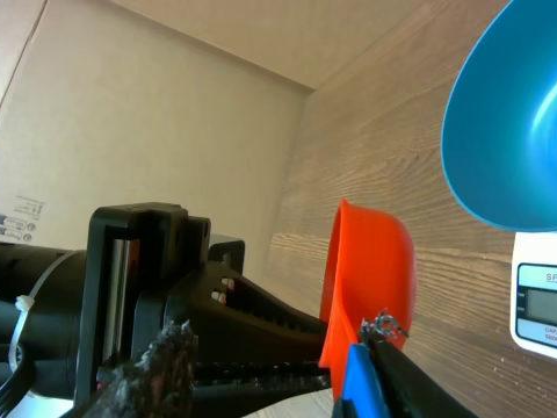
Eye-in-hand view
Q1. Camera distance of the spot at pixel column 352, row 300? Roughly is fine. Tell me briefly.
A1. 0.11 metres or so.

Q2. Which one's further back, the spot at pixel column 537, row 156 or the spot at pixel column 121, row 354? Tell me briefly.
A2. Looks like the spot at pixel column 537, row 156.

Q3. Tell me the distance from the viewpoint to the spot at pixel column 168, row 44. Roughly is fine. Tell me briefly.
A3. Somewhere near 0.84 metres.

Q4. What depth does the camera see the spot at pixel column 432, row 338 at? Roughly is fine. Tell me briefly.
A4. Looks like 0.38 metres.

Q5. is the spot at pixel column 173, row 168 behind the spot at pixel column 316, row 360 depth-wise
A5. Yes

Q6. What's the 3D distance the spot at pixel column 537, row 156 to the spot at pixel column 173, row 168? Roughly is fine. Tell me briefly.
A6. It's about 0.72 metres.

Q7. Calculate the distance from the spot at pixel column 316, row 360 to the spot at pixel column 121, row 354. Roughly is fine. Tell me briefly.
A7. About 0.07 metres, straight-line.

